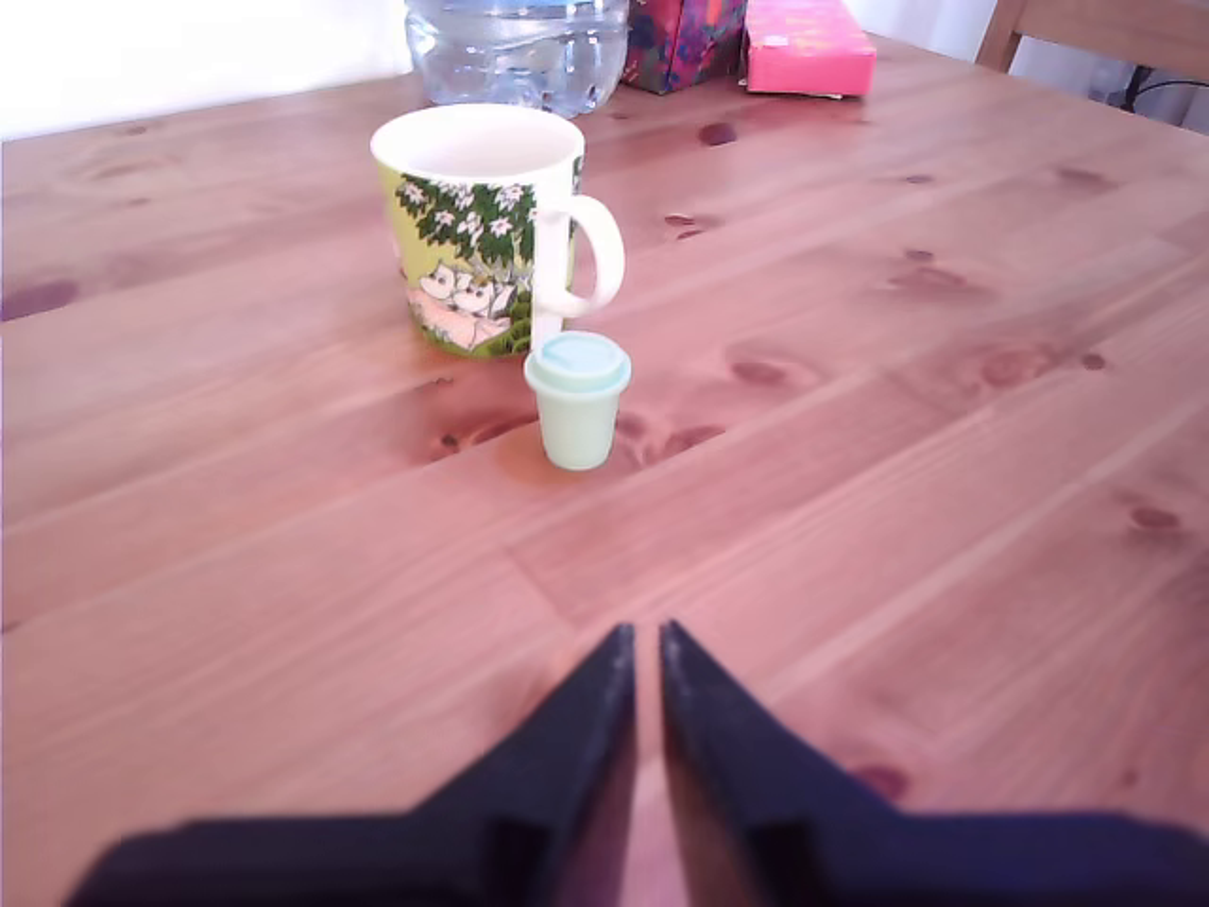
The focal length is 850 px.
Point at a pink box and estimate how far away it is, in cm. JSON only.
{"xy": [811, 46], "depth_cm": 62.3}
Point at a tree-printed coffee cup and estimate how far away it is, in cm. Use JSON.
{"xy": [475, 227], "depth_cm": 32.1}
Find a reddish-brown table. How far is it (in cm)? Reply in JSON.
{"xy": [945, 435], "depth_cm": 33.3}
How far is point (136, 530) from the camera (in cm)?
28.0
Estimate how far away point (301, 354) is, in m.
0.361
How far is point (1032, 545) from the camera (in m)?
0.289
